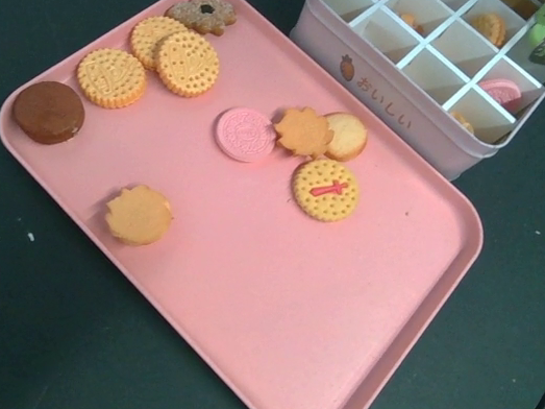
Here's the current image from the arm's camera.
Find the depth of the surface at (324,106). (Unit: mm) 364 mm
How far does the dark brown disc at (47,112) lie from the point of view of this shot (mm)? 285 mm
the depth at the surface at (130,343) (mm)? 266 mm
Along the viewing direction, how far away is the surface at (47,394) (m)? 0.244 m
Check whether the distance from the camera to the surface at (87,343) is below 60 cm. yes
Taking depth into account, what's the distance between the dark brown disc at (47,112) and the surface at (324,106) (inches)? 8.1 in
